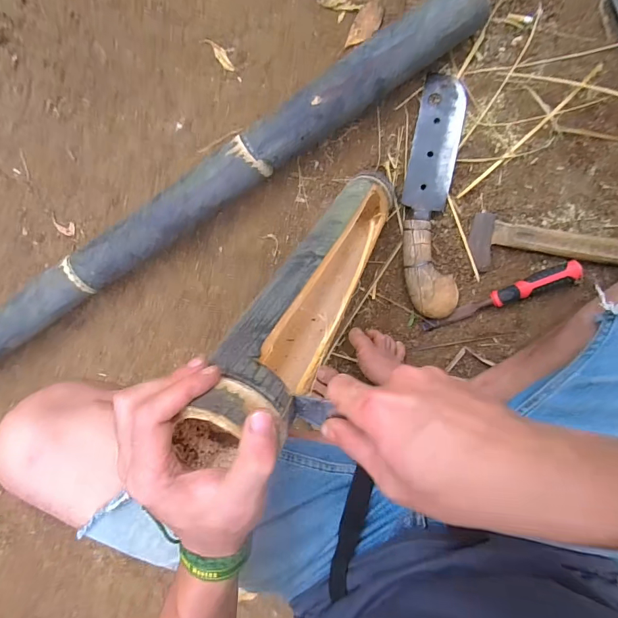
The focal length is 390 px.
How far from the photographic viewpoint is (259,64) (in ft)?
2.254

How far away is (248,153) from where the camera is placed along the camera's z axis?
612 millimetres

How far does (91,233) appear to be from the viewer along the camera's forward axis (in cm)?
76.1

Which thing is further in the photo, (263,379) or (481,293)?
(481,293)

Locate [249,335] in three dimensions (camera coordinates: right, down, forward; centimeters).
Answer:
(-4.4, 2.0, 28.7)

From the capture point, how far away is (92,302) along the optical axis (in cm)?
76.3

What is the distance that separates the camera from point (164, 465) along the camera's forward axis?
0.731 ft

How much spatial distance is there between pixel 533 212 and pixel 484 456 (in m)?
0.523

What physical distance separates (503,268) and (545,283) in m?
0.069

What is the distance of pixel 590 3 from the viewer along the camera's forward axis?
22.52 inches

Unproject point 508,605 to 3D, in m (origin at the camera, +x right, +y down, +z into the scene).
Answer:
(0.131, 0.195, 0.254)

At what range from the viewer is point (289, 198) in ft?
2.246

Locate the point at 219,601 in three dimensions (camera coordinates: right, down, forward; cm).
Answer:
(-6.3, 20.5, 27.1)

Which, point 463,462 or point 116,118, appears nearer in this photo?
point 463,462

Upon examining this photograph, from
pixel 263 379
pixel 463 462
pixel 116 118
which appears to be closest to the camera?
pixel 463 462

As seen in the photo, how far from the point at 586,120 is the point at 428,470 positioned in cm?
62.4

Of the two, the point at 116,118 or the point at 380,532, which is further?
the point at 116,118

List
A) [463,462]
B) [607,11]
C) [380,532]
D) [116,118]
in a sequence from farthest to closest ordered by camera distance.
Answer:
[116,118]
[607,11]
[380,532]
[463,462]

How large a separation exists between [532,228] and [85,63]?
86.8 centimetres

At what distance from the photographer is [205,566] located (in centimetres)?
25.3

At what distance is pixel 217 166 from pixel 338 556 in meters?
0.555

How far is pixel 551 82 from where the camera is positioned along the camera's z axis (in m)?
0.579

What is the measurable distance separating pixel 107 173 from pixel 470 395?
77.9 cm
